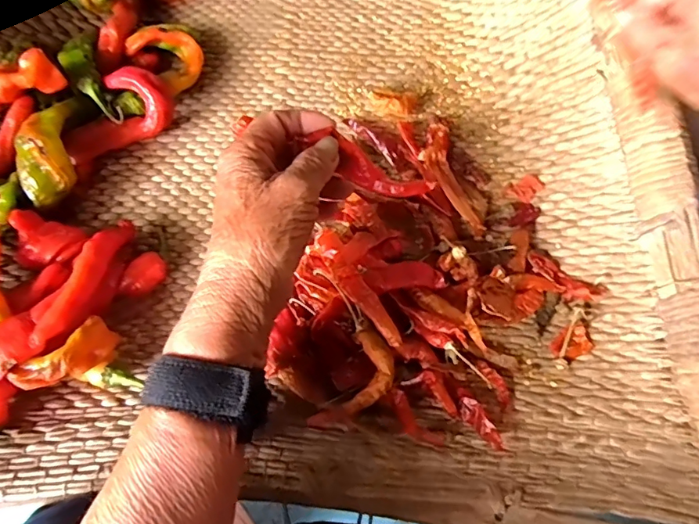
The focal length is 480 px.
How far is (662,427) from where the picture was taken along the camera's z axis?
1.016ft

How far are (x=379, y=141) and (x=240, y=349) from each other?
0.819ft

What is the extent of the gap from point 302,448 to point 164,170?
0.26 meters

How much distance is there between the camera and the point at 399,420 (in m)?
0.32

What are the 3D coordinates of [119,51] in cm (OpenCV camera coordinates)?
(-20.5, -18.8, 43.3)

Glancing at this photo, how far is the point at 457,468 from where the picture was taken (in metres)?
0.31

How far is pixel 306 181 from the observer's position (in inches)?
10.10

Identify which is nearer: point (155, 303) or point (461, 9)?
point (155, 303)

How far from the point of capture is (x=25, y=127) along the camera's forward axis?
1.179 feet

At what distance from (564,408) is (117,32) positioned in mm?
482

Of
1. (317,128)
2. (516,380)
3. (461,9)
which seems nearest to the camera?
(317,128)

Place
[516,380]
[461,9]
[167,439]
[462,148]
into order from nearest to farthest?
[167,439] < [516,380] < [462,148] < [461,9]

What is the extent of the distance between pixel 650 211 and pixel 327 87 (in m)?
0.29

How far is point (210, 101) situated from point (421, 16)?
23.7cm

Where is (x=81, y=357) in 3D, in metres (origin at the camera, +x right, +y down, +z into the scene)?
(-0.168, 0.060, 0.304)

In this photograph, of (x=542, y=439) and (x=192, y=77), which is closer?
(x=542, y=439)

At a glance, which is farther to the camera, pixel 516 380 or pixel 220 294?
pixel 516 380

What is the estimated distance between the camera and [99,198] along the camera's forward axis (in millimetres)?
401

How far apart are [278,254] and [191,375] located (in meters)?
0.07

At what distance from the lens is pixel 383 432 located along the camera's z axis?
12.24 inches

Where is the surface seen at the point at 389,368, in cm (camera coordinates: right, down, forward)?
(2.6, 6.9, 30.9)

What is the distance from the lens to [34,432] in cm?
30.8

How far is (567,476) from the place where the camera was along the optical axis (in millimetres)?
307
